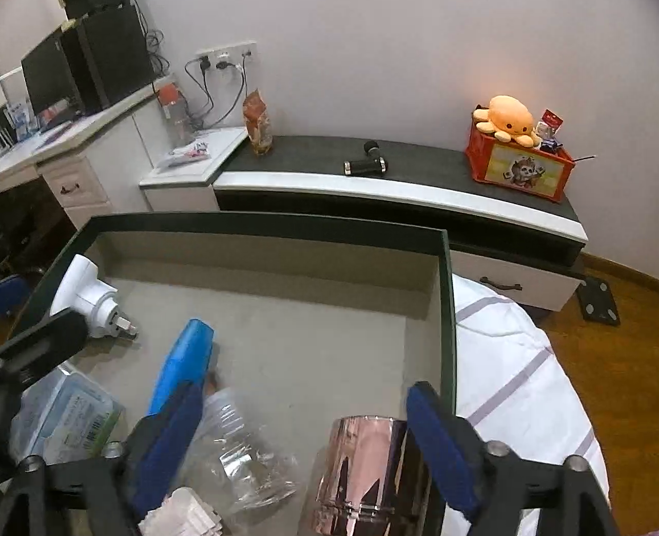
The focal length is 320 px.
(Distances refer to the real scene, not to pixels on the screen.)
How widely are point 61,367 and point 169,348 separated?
3.22 inches

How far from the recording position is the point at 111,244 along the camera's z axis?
0.760 ft

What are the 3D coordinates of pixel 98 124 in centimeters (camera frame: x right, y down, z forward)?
(-68.7, -47.1, 70.8)

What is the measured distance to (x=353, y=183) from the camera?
87.2cm

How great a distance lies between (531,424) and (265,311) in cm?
18.9

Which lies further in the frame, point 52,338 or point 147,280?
point 147,280

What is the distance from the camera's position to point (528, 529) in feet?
0.334

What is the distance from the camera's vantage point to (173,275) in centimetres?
23.3

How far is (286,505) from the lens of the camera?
0.412 feet

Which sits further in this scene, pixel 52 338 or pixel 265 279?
pixel 265 279

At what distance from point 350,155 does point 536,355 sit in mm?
913

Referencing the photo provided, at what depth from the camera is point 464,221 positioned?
2.690 feet

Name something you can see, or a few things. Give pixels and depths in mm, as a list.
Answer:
- tray [444,320]: 149 mm

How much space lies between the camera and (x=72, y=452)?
0.362ft

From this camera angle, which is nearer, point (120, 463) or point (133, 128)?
point (120, 463)

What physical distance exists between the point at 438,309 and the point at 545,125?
42.57 inches

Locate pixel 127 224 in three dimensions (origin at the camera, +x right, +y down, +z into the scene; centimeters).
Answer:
(-16.1, -4.0, 21.7)

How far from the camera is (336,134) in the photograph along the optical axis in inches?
43.53
